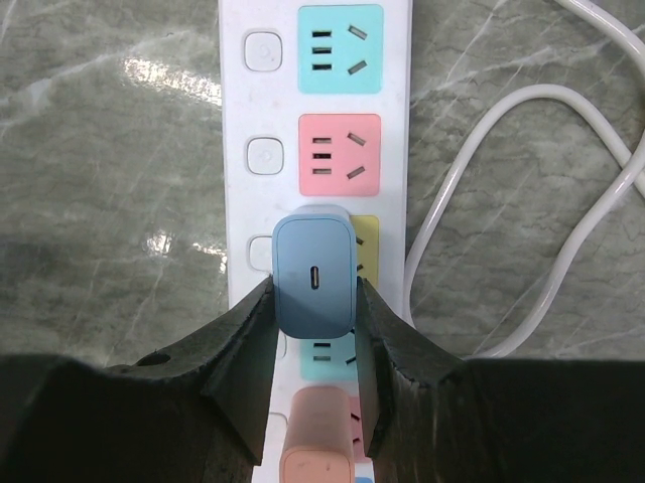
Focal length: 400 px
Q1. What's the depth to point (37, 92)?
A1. Point (37, 92) sits about 19.4 cm away.

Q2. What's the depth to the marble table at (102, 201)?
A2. The marble table at (102, 201) sits about 20.1 cm away.

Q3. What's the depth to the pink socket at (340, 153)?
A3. The pink socket at (340, 153) sits about 16.4 cm away.

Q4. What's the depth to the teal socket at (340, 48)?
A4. The teal socket at (340, 48) sits about 15.8 cm away.

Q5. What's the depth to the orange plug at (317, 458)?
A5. The orange plug at (317, 458) sits about 14.2 cm away.

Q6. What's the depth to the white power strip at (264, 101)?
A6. The white power strip at (264, 101) sits about 16.2 cm away.

